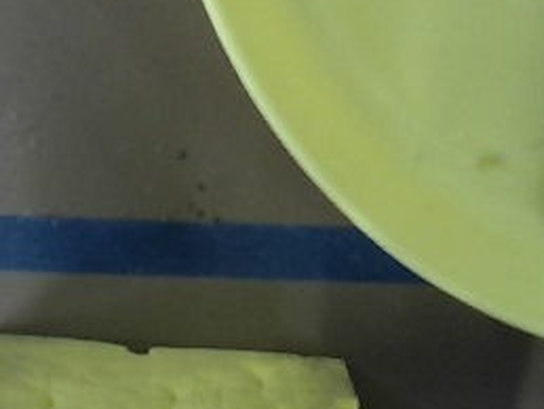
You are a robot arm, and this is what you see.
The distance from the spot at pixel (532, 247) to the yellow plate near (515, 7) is thirty-five millimetres.
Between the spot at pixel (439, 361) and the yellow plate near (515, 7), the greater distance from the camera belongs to the spot at pixel (439, 361).
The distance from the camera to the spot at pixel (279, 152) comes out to one hundred fifty-five millimetres.
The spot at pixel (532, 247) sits one hundred fifty-two millimetres from the camera.
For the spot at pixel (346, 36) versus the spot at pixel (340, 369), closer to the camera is the spot at pixel (346, 36).
